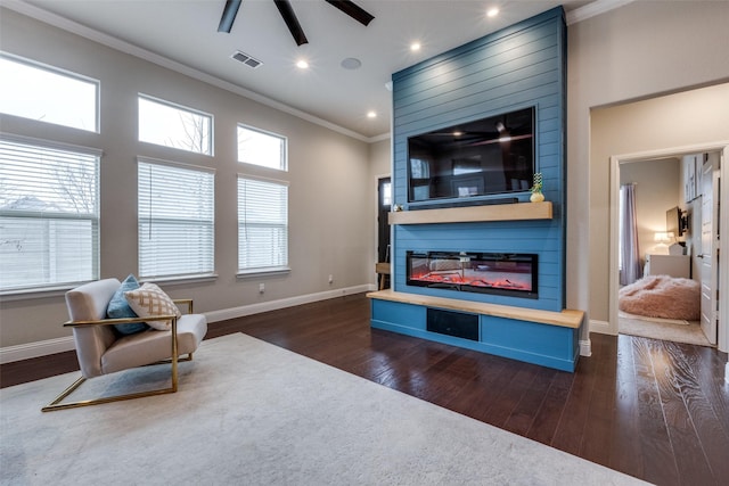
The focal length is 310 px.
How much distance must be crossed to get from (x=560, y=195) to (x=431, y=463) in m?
2.60

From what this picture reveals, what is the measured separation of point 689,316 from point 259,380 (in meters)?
5.51

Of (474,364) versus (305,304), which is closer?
(474,364)

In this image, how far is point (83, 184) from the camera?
3.33 m

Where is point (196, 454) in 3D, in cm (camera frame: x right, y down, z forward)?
(-90, 114, 169)

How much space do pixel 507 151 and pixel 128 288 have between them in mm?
3769

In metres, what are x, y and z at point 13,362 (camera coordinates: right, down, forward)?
(-3.29, 1.12, 2.94)

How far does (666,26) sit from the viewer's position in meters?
2.67

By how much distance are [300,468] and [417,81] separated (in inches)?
163

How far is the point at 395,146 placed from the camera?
422 cm

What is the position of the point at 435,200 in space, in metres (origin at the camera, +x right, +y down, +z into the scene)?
(0.87, -0.51, 3.82)

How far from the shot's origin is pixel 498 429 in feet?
6.20

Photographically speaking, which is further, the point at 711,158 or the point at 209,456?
the point at 711,158

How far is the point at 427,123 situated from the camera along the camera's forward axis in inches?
154

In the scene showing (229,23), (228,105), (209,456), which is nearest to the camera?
(209,456)

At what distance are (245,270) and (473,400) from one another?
3.68 metres

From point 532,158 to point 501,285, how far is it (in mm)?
1322

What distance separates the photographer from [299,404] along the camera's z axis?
2.19m

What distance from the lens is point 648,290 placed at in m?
4.71

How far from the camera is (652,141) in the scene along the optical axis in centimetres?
348

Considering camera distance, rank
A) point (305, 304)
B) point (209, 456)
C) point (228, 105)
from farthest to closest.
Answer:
point (305, 304)
point (228, 105)
point (209, 456)

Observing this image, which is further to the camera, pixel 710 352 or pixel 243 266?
pixel 243 266

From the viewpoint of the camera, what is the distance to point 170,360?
9.37 ft
